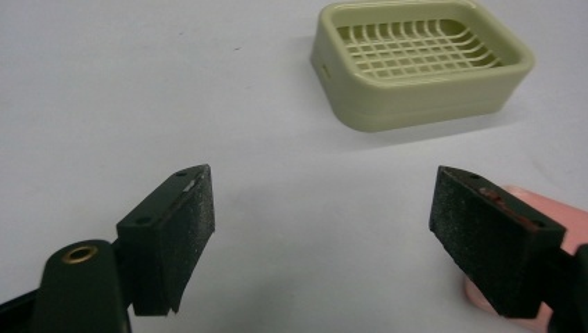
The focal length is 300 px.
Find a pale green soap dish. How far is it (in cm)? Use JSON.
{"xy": [422, 61], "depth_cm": 19.9}
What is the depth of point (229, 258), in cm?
13.3
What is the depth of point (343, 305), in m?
0.12
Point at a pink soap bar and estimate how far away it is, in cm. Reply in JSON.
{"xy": [566, 215], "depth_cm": 12.4}
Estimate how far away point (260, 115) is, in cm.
18.0
